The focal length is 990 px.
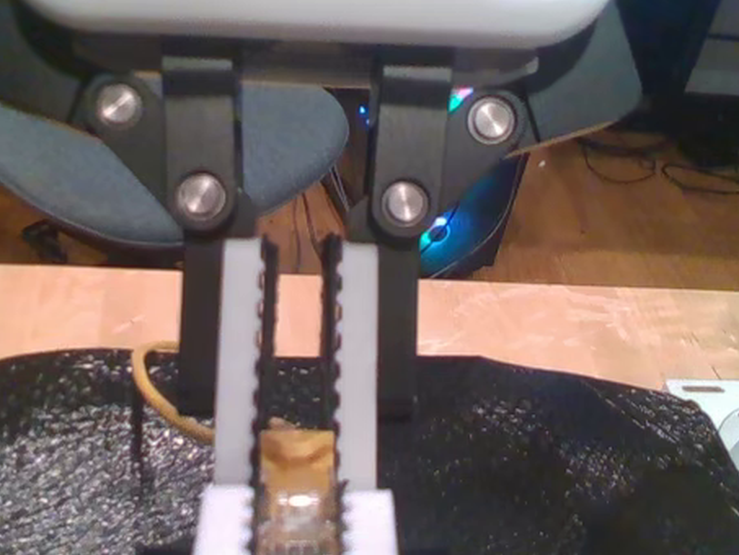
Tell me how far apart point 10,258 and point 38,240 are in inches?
3.50

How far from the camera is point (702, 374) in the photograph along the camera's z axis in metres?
0.771

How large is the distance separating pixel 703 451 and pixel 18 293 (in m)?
0.466

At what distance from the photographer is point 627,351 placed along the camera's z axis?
774mm

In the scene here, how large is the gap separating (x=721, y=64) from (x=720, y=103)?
0.121m

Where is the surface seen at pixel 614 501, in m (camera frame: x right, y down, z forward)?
(0.127, 0.117, 0.528)

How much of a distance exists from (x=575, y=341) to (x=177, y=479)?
385 mm

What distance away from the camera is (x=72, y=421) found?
49.9 centimetres

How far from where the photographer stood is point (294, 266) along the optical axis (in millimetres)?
2082

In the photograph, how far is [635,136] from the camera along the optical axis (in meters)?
2.846

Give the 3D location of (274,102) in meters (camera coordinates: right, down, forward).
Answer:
(-0.152, -0.282, 1.598)

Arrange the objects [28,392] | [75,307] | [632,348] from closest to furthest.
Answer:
[28,392] → [75,307] → [632,348]

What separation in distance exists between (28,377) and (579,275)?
74.46 inches

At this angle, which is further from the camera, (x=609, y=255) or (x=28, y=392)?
(x=609, y=255)

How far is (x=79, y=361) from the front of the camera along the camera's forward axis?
53.3cm

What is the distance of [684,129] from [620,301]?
2.239m

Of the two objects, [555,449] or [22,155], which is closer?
[555,449]

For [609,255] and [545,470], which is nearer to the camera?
[545,470]

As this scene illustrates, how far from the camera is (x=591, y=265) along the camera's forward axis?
2.327 metres

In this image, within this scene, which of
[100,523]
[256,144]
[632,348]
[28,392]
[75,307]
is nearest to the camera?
[100,523]

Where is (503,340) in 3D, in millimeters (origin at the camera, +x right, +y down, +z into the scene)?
(101, 47, 757)

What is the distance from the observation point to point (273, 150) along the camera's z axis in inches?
58.29

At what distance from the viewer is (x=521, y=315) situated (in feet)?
2.571
